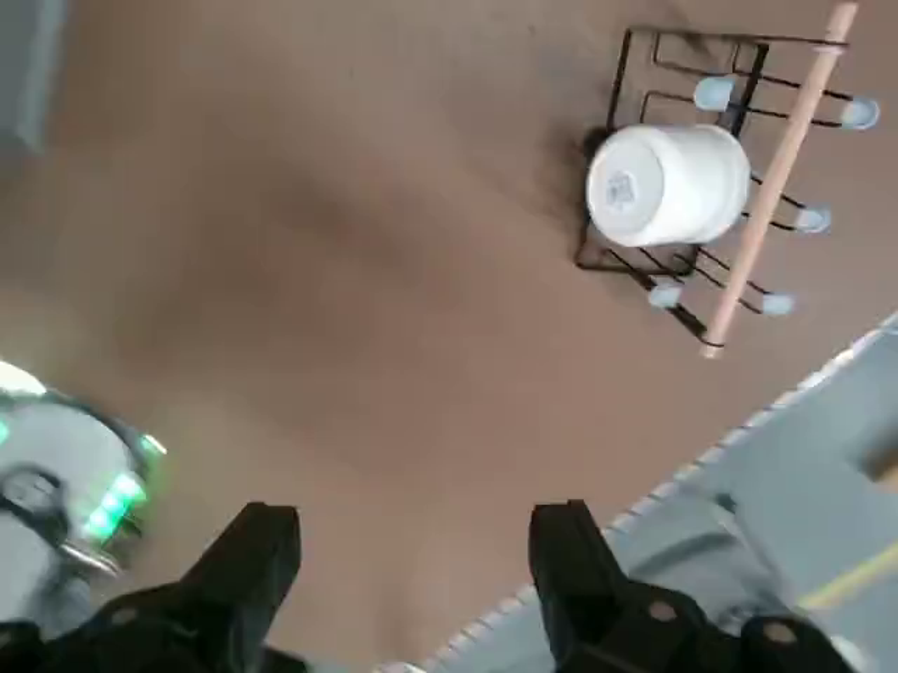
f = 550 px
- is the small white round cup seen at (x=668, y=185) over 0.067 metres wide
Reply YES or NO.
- YES
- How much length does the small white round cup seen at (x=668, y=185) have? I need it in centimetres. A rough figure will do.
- 12 centimetres
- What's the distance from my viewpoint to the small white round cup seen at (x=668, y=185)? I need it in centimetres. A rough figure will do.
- 37 centimetres
